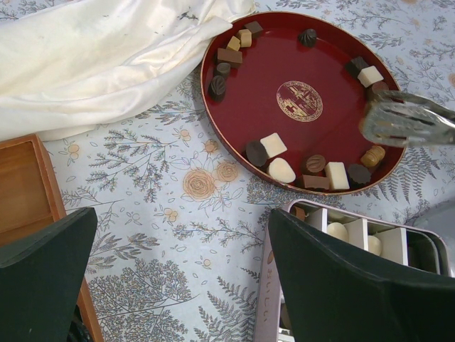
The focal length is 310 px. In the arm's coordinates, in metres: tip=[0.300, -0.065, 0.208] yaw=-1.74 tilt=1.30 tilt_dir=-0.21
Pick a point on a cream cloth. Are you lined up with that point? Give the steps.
Cream cloth: pixel (65, 70)
Where the gripper would land if lowered straight down: (161, 267)
Gap right in the picture ≈ -0.126 m
Gap up in the picture ≈ 0.223 m
Picture right, in the arm's axes = (cos(yaw), sin(yaw)) = (cos(-1.74), sin(-1.74)) = (-0.168, -0.986)
Picture up, in the arm's axes = (-sin(yaw), cos(yaw)) = (0.986, -0.168)
Move = gap right × picture right + gap up × picture up = -0.126 × (-0.168, -0.986) + 0.223 × (0.986, -0.168) = (0.241, 0.087) m
Goal = tip + move = (0.300, -0.065) + (0.241, 0.087) = (0.541, 0.022) m
Distance to move = √(0.241² + 0.087²) = 0.256 m
Lined up (within 0.02 m)? 0.256 ≥ 0.02, so no
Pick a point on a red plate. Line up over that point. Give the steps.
Red plate: pixel (288, 74)
Where the gripper would land if lowered straight down: (161, 267)
Gap right in the picture ≈ 0.181 m
Gap up in the picture ≈ 0.278 m
Picture right, in the arm's axes = (cos(yaw), sin(yaw)) = (cos(-1.74), sin(-1.74)) = (-0.168, -0.986)
Picture up, in the arm's axes = (-sin(yaw), cos(yaw)) = (0.986, -0.168)
Move = gap right × picture right + gap up × picture up = 0.181 × (-0.168, -0.986) + 0.278 × (0.986, -0.168) = (0.244, -0.225) m
Goal = tip + move = (0.300, -0.065) + (0.244, -0.225) = (0.544, -0.290) m
Distance to move = √(0.244² + (-0.225)²) = 0.332 m
Already lined up (within 0.02 m)? 0.332 ≥ 0.02, so no
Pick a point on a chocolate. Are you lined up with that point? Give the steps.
Chocolate: pixel (257, 157)
Where the gripper would land if lowered straight down: (161, 267)
Gap right in the picture ≈ 0.113 m
Gap up in the picture ≈ 0.129 m
Picture right, in the arm's axes = (cos(yaw), sin(yaw)) = (cos(-1.74), sin(-1.74)) = (-0.168, -0.986)
Picture up, in the arm's axes = (-sin(yaw), cos(yaw)) = (0.986, -0.168)
Move = gap right × picture right + gap up × picture up = 0.113 × (-0.168, -0.986) + 0.129 × (0.986, -0.168) = (0.108, -0.133) m
Goal = tip + move = (0.300, -0.065) + (0.108, -0.133) = (0.408, -0.198) m
Distance to move = √(0.108² + (-0.133)²) = 0.171 m
Lined up (within 0.02 m)? 0.171 ≥ 0.02, so no
